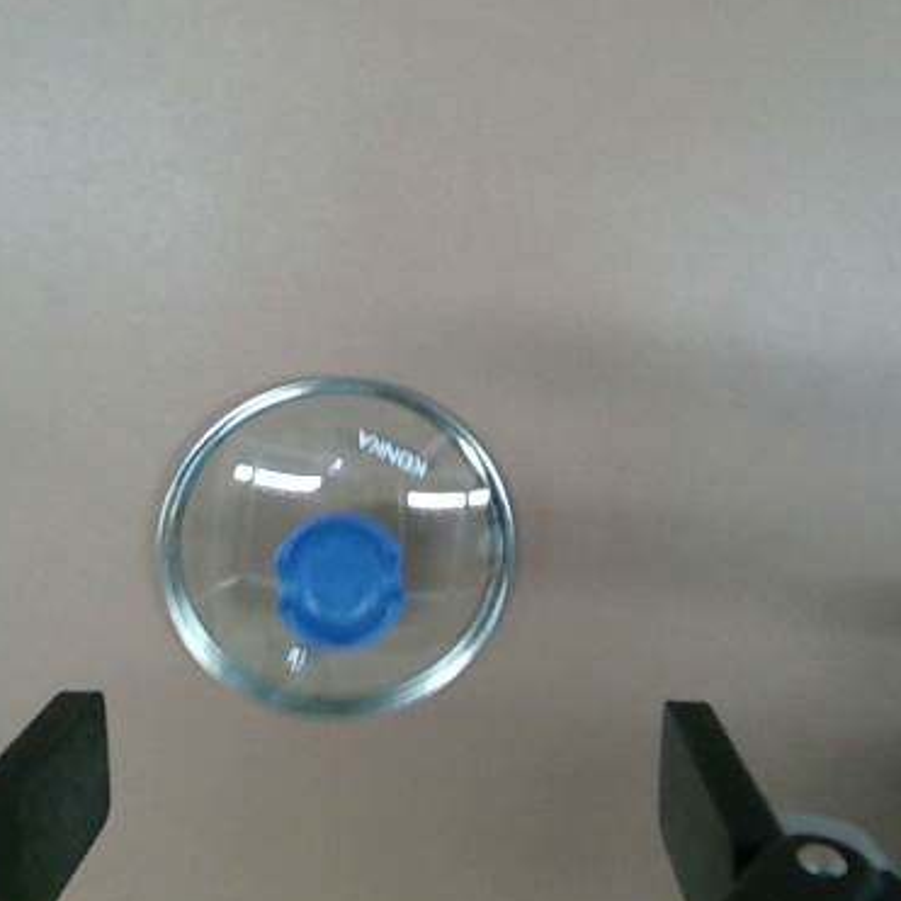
Compared with the jaws, the lid at pixel 338,576 is off to the left.
Along the tool axis, the lid at pixel 338,576 sits beyond the tool tip by twenty-five centimetres.
